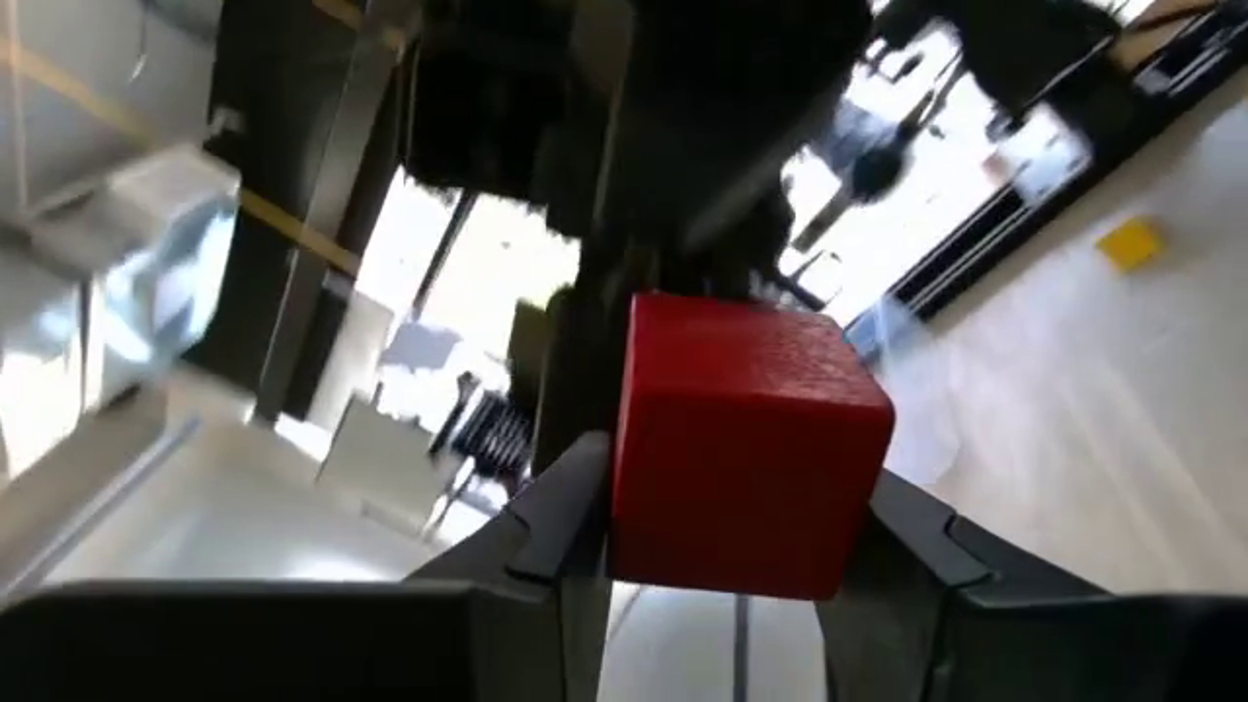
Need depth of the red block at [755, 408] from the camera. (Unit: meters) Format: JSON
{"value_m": 0.065}
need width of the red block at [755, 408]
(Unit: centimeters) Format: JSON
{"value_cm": 3.0}
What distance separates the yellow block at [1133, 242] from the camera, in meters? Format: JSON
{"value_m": 0.439}
